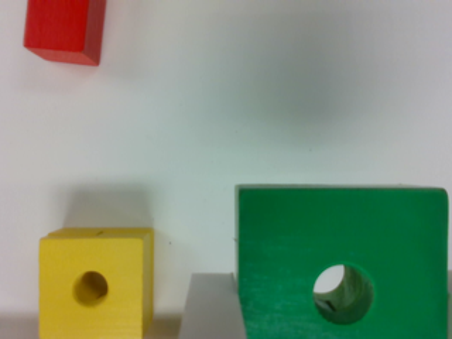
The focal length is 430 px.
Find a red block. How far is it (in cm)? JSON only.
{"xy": [65, 28], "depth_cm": 19.9}
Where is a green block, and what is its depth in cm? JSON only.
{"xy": [339, 247], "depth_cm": 10.9}
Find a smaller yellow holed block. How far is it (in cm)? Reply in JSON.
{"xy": [95, 281], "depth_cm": 21.4}
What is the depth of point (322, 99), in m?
0.23
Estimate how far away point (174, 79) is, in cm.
22.6
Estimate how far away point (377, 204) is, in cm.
10.8
